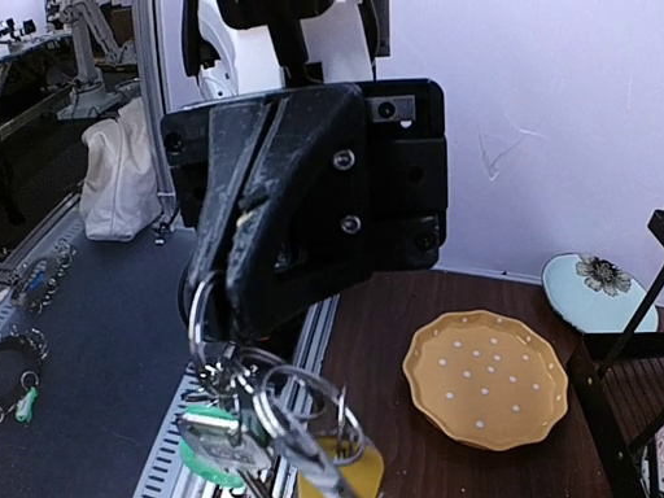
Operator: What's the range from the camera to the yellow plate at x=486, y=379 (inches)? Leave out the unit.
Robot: 19.6
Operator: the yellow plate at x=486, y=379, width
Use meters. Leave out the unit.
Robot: 0.192
